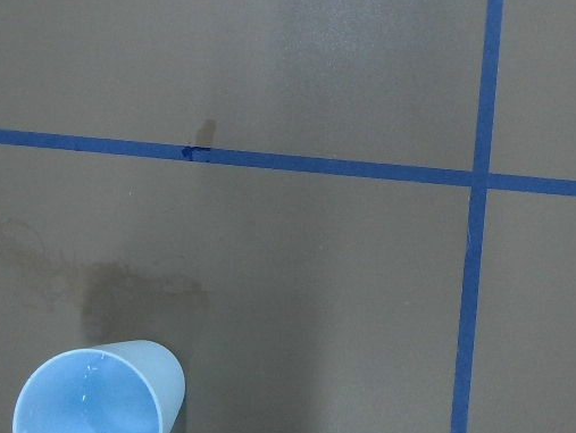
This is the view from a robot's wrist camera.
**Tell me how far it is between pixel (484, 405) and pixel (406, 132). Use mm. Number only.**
177

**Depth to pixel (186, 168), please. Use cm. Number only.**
34.4

